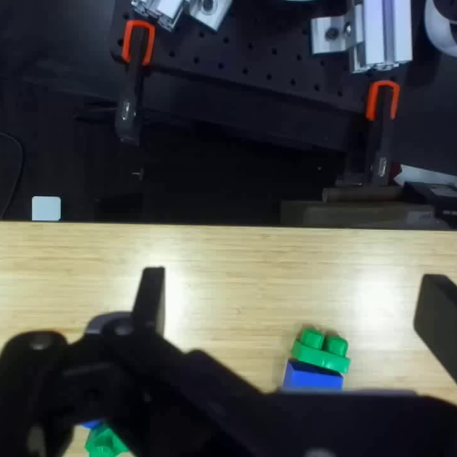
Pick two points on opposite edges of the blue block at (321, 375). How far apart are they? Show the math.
Actual size ≈ 6.7 cm
Edges: (285, 373), (342, 377)
Size in the image = sqrt((342 - 285)^2 + (377 - 373)^2) = 57 px
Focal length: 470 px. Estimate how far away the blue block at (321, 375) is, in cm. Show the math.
Distance from the camera = focal length * actual size / size in the image = 470 * 6.7 / 57 = 55.2 cm
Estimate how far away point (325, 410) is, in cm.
8.3
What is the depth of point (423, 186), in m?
1.314
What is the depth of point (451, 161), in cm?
56.7
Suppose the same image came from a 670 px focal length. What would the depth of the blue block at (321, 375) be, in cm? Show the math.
Distance from the camera = focal length * actual size / size in the image = 670 * 6.7 / 57 = 78.8 cm
